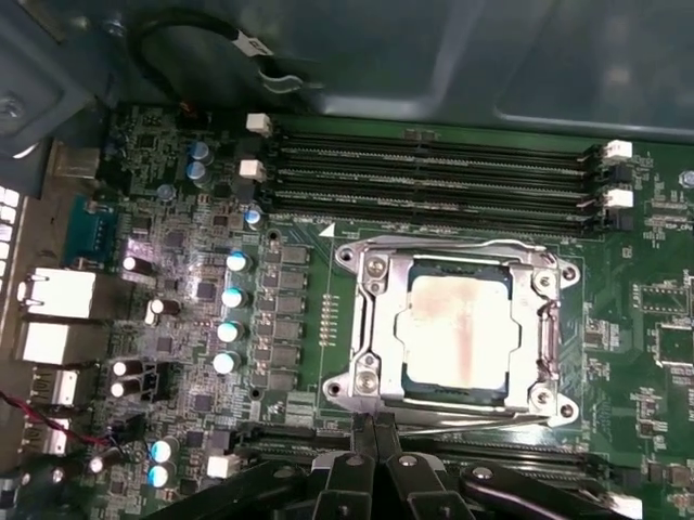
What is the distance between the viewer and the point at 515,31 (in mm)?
135

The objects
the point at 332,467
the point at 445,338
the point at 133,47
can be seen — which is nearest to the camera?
the point at 332,467

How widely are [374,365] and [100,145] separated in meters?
0.153

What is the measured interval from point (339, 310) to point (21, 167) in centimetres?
12.9

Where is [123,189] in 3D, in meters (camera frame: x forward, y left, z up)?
(0.187, 0.098, 0.034)

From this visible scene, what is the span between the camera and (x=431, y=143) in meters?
0.188

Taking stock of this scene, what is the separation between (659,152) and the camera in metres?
0.190

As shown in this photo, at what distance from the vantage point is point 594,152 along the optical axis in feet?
0.584

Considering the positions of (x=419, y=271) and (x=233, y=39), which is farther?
(x=419, y=271)

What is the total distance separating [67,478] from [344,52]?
0.196 m

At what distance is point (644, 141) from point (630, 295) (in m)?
0.071

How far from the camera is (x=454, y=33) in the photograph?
140 millimetres

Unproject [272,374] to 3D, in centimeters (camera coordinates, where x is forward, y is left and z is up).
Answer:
(17.2, 2.9, -4.3)

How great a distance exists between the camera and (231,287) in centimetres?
17.6

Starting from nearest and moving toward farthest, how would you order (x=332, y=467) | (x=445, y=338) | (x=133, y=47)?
(x=332, y=467)
(x=133, y=47)
(x=445, y=338)

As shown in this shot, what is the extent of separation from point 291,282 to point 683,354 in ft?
0.545

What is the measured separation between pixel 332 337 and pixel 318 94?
4.14 inches

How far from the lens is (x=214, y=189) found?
19.1 cm

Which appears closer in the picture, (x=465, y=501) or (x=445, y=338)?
(x=465, y=501)

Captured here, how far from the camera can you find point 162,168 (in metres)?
0.193

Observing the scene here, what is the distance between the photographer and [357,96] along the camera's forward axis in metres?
0.186

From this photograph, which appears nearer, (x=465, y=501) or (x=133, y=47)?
(x=465, y=501)

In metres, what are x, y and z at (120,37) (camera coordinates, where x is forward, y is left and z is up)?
(0.147, 0.078, 0.079)
